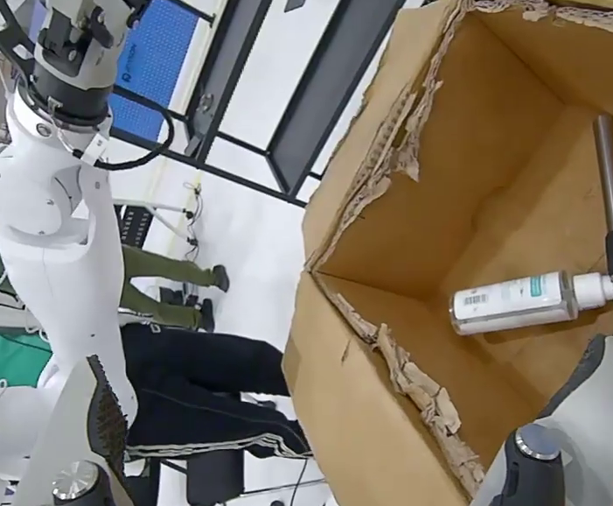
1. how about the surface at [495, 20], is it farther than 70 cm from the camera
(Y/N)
N
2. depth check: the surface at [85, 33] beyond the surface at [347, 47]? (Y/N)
N
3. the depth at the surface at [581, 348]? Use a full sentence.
Relative to the camera, the surface at [581, 348] sits at a depth of 30.5 cm.
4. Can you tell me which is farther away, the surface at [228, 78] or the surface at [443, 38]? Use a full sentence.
In terms of distance to the camera, between the surface at [228, 78] and the surface at [443, 38] the larger belongs to the surface at [228, 78].
